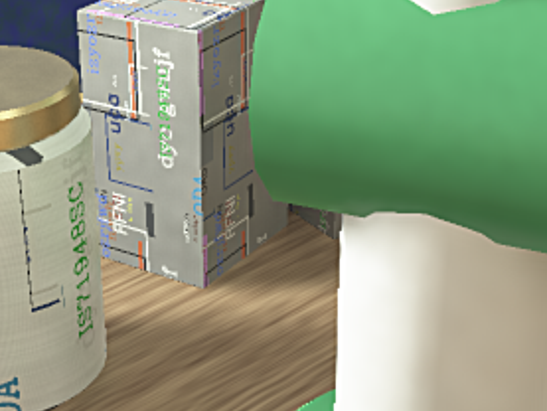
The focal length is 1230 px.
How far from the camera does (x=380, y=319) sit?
34.9cm

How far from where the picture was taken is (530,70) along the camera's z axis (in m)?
0.29

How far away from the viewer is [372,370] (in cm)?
35.7

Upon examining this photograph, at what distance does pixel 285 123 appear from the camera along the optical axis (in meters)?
0.32

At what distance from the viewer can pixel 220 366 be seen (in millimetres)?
510

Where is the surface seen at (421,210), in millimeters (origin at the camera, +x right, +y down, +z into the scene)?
(38, 1, 325)

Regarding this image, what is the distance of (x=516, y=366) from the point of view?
13.72 inches

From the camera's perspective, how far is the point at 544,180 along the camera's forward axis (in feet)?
0.99

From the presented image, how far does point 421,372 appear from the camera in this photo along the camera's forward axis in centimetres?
34.8

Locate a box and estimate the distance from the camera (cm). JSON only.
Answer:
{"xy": [176, 125], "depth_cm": 53.8}

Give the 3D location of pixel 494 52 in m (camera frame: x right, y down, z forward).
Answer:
(0.051, -0.036, 0.298)
